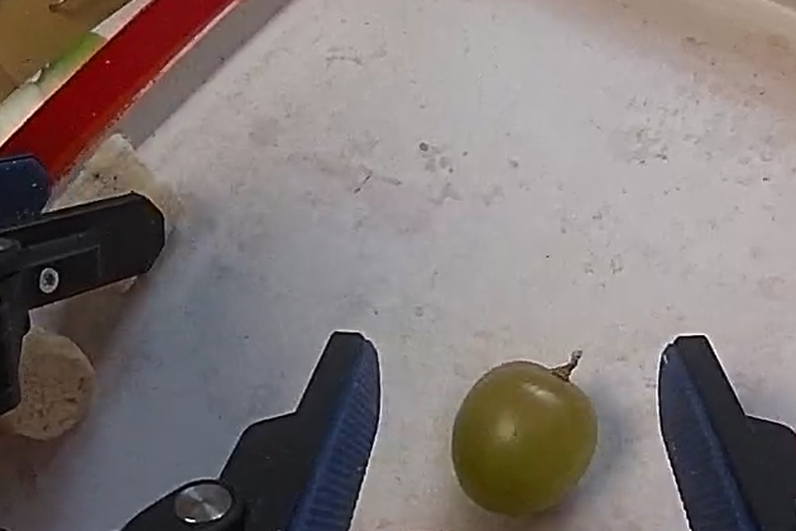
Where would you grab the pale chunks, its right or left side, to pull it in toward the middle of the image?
right

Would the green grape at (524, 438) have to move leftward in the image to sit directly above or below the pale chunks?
yes

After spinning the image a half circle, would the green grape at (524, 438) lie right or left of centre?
left

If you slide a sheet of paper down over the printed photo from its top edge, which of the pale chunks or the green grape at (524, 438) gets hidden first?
the pale chunks

